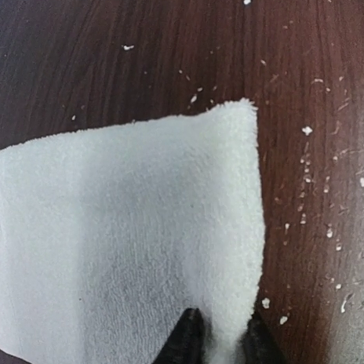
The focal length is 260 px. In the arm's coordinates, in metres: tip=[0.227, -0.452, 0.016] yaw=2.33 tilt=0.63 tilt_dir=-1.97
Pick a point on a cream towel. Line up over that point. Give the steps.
Cream towel: pixel (118, 224)
Going straight down, the gripper lands at: (221, 321)
Offset right in the image ≈ -0.048 m
Offset up in the image ≈ 0.037 m
Image right, in the arm's axes = (cos(yaw), sin(yaw)) = (cos(2.33), sin(2.33)) = (-0.688, 0.725)
Image up, in the arm's axes = (-sin(yaw), cos(yaw)) = (-0.725, -0.688)
Move = offset right × image right + offset up × image up = -0.048 × (-0.688, 0.725) + 0.037 × (-0.725, -0.688) = (0.006, -0.060) m
Target = tip + move = (0.227, -0.452) + (0.006, -0.060) = (0.233, -0.512) m
Distance to move = √(0.006² + (-0.060)²) = 0.060 m
Already lined up (within 0.02 m)? 0.060 ≥ 0.02, so no
